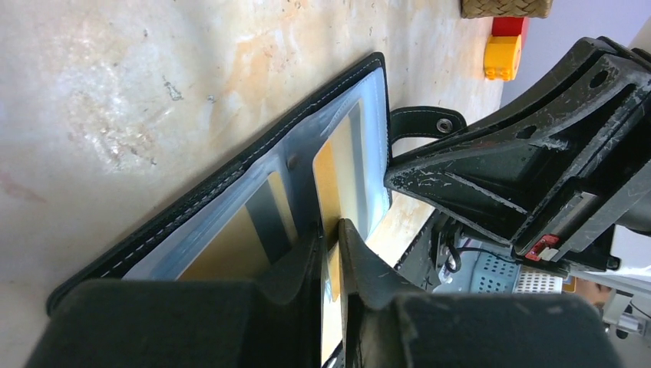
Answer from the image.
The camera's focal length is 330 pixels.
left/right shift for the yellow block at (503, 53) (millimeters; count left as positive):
-196
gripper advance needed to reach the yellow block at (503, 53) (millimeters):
275
